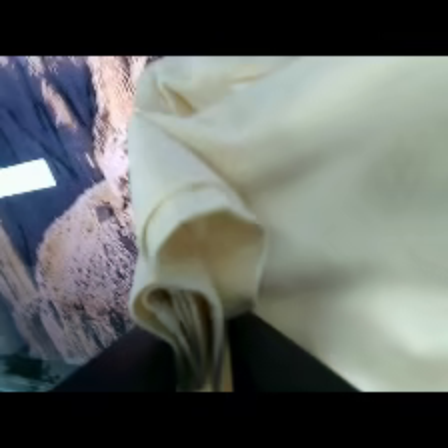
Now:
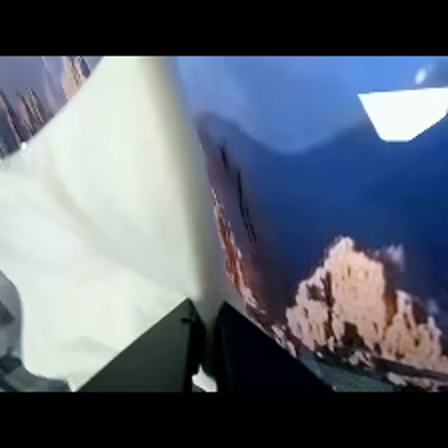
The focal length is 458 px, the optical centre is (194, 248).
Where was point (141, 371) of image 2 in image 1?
on the gripper
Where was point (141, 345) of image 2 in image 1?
on the gripper
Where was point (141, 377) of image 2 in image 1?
on the gripper
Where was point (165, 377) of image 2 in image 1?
on the gripper
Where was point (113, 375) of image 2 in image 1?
on the gripper
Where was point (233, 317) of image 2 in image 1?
on the gripper
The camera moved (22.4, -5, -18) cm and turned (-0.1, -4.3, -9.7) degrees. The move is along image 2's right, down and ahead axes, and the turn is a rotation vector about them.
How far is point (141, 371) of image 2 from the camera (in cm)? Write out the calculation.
Match in image 1: it moves with the camera, so can't triangulate
Depth by eye: about 10.7 cm
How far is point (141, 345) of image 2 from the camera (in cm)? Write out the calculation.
Match in image 1: it moves with the camera, so can't triangulate
Depth by eye: about 12.2 cm
